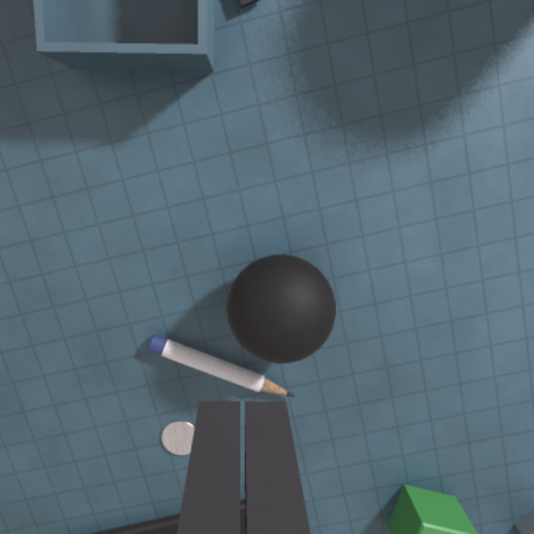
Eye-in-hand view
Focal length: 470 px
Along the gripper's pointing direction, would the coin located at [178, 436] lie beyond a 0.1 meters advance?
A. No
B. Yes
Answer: B. Yes
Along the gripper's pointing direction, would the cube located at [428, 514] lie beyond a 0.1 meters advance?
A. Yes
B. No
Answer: A. Yes
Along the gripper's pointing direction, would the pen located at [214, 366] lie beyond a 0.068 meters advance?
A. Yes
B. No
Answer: A. Yes
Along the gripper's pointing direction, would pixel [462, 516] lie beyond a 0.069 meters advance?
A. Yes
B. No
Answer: A. Yes
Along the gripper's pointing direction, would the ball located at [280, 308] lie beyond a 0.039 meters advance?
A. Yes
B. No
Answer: A. Yes
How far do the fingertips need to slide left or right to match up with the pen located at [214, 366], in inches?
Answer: Left: 0.6 inches
